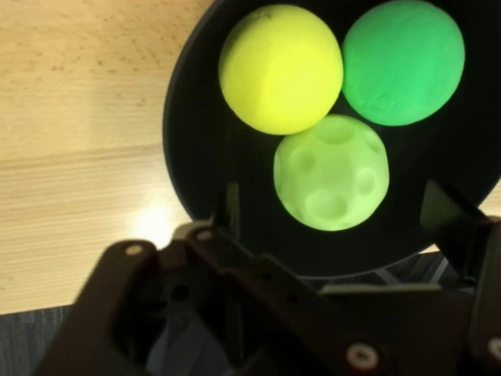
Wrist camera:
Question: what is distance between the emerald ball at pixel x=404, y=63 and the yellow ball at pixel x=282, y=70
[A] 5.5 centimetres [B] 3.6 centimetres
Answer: A

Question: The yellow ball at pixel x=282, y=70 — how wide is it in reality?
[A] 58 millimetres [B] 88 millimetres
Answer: A

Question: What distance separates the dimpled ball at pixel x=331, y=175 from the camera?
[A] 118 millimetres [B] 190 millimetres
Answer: B

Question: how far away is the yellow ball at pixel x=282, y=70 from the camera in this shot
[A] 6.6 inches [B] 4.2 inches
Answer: A

